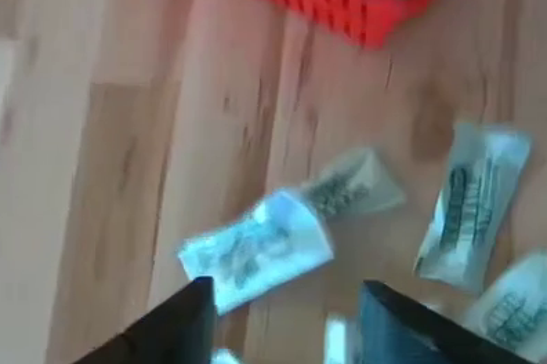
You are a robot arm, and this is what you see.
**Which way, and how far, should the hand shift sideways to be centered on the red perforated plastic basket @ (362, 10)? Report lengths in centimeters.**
Right: 2.9 cm

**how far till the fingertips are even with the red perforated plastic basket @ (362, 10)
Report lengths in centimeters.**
8.0 cm

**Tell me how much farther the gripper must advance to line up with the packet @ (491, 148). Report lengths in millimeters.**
76 mm

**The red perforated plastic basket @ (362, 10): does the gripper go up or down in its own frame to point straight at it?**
Up

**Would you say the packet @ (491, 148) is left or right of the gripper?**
Right

